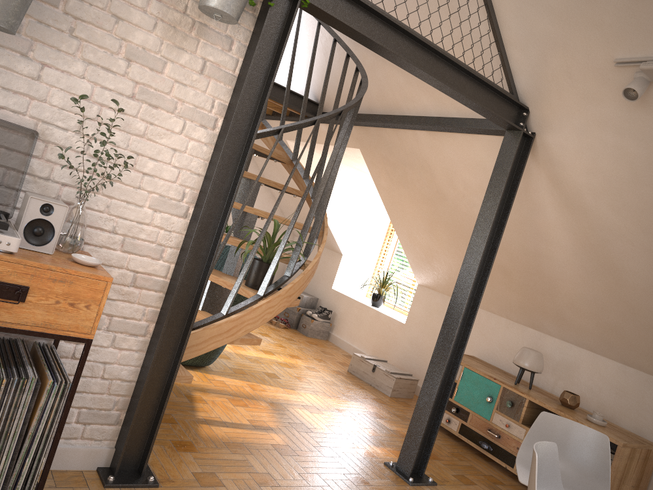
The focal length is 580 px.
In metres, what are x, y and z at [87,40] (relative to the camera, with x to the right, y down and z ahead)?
(-0.95, -0.81, 2.27)

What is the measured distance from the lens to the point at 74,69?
89.3 inches

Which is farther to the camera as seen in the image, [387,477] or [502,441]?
[502,441]

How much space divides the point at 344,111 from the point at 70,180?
1.67 meters

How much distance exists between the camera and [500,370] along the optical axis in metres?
5.25

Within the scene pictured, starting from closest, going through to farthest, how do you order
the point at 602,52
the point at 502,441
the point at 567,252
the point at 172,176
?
the point at 172,176 < the point at 602,52 < the point at 567,252 < the point at 502,441

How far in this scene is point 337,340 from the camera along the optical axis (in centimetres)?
726

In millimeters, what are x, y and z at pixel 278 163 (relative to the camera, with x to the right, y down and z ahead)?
(-622, -1051, 7408)

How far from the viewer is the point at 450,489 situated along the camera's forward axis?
151 inches

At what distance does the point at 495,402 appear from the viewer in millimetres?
4663

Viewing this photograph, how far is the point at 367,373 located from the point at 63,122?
4293 millimetres

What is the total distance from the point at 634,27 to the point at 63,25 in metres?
2.64

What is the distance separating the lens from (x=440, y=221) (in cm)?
529

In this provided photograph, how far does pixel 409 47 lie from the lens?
311 centimetres

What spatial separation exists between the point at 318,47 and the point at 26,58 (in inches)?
129

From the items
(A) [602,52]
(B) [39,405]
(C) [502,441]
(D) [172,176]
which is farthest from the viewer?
(C) [502,441]

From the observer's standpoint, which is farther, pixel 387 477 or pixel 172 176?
pixel 387 477

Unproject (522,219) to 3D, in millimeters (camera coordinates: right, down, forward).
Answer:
(1493, -194, 4390)

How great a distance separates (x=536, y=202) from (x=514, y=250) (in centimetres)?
66

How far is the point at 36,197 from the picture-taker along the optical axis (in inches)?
80.6

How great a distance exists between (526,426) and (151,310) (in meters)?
3.10

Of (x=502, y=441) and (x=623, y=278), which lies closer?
(x=623, y=278)

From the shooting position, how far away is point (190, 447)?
3192 millimetres
